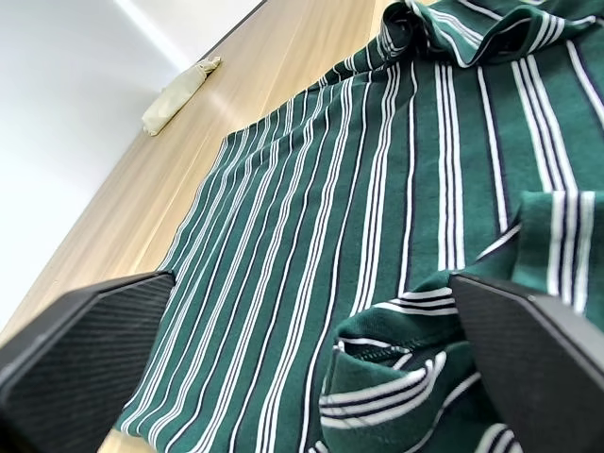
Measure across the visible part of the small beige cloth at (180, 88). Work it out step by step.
Actual size ≈ 20.4 cm
Endpoints: (143, 129), (207, 60)
Apparent size = √((207 − 143)² + (129 − 60)²) = 94 px
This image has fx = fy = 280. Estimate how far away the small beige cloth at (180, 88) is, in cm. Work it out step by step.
Depth = focal length × actual size / apparent size = 280 × 20.4 / 94 = 60.8 cm
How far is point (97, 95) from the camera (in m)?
0.688
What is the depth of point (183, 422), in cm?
16.4
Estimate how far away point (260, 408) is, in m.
0.139
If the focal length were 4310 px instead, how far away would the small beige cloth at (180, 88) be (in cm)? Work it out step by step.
Depth = focal length × actual size / apparent size = 4310 × 20.4 / 94 = 935.4 cm
